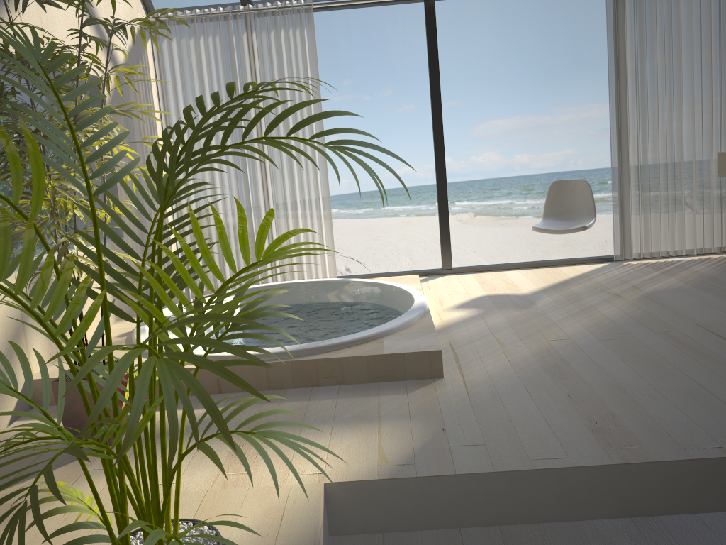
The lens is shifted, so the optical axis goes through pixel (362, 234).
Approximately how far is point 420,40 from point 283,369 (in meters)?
13.0

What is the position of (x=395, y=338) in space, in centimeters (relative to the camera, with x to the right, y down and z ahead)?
(15, 48, 289)

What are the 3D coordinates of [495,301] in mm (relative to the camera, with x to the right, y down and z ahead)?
(824, 416, 3892)

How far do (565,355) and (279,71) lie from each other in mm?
2904

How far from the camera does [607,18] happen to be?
14.6ft

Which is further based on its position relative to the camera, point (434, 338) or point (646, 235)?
point (646, 235)

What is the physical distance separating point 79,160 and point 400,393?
5.69 ft

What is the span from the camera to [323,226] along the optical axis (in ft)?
15.5

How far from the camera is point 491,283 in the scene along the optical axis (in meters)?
4.41

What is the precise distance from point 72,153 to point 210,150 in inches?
10.5

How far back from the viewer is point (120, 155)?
4.15 ft

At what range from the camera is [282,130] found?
15.2 feet

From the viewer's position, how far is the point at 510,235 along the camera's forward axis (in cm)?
1494

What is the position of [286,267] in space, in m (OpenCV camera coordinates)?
(-0.58, 0.25, 4.77)

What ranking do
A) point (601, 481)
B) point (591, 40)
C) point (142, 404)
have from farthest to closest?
1. point (591, 40)
2. point (601, 481)
3. point (142, 404)

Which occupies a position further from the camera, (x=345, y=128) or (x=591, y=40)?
(x=591, y=40)

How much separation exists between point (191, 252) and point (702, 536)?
65.8 inches

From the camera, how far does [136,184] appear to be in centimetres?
141

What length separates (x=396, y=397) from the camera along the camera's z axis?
8.27 ft

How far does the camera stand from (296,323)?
370 cm

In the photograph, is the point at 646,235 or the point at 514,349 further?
the point at 646,235

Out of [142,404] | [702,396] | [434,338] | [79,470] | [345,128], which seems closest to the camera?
[142,404]

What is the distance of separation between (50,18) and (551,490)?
3152 mm
